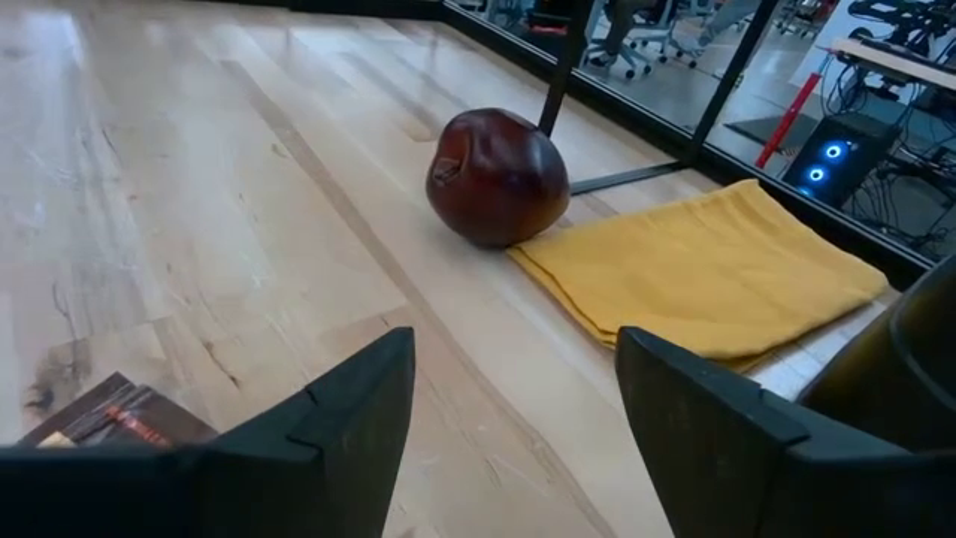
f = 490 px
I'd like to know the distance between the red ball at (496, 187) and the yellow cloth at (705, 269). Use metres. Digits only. 0.140
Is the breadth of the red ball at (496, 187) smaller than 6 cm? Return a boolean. false
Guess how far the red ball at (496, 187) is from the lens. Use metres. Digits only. 0.233
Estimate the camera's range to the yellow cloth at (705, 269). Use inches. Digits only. 11.1
